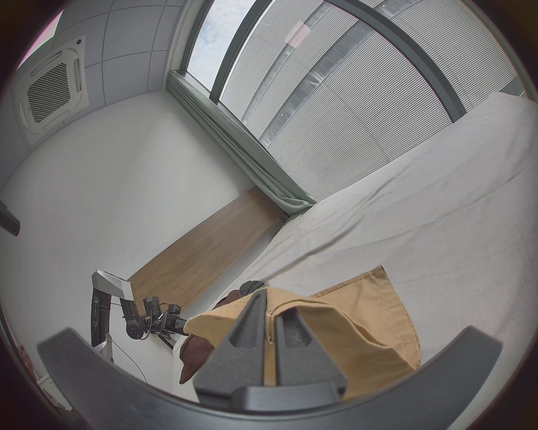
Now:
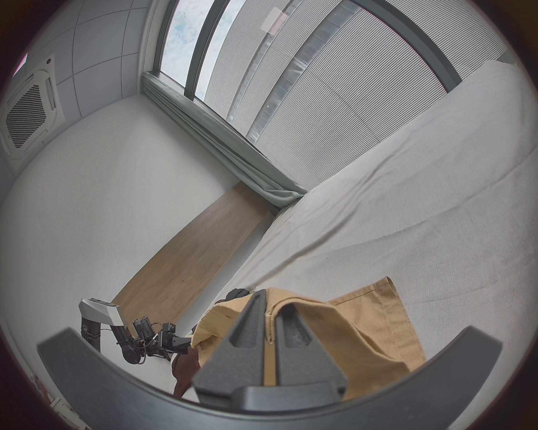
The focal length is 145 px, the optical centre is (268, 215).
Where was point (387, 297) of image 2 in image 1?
[381, 278]
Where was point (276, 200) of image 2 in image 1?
[288, 207]
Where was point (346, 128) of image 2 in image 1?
[358, 148]
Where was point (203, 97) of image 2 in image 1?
[224, 101]
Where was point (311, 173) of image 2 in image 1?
[321, 185]
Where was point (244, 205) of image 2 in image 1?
[257, 208]
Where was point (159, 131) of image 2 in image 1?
[182, 129]
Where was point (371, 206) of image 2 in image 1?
[373, 218]
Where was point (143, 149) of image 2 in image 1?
[166, 145]
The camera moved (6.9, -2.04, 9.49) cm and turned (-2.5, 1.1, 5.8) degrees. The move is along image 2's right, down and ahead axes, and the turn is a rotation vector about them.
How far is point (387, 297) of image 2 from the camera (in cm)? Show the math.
Match in image 1: (381, 278)
Lens distortion: too large to triangulate
Estimated depth: about 15.1 cm
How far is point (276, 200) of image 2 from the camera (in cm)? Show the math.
Match in image 1: (288, 207)
Lens distortion: small
Corrected for the turn = (288, 207) rotated by (2.5, -1.1, -5.8) degrees = (284, 199)
Shift in x = 284 - 276 = 8 px, too small to triangulate
Estimated depth: about 117.5 cm
